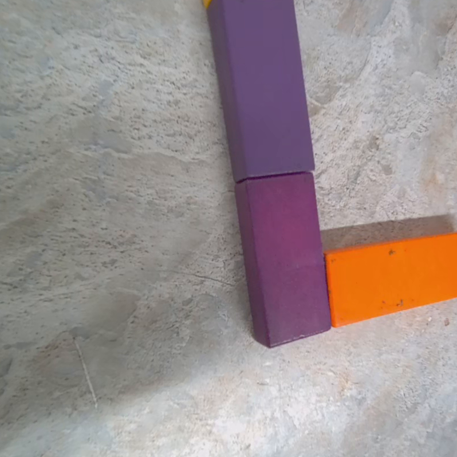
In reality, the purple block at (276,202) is 1.2 in wide.
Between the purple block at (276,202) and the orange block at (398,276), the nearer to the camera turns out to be the purple block.
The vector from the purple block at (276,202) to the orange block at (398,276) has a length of 2.5 in.
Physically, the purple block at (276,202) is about 2.2 in in length.
